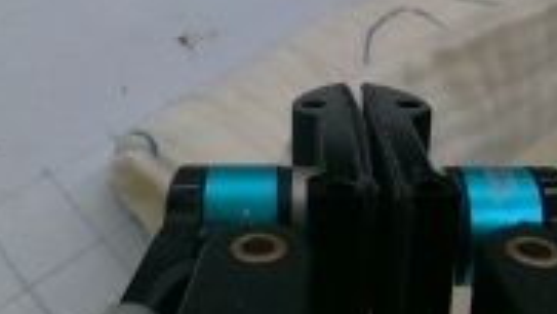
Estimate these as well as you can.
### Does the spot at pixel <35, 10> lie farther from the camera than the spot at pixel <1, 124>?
Yep.

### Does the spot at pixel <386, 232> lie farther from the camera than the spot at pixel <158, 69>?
Nope.

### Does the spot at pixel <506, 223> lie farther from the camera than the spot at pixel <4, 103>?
Nope.

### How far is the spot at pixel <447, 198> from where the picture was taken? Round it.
8 cm.

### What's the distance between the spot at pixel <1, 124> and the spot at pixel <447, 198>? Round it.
It's about 14 cm.

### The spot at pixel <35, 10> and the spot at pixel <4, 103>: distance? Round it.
roughly 4 cm

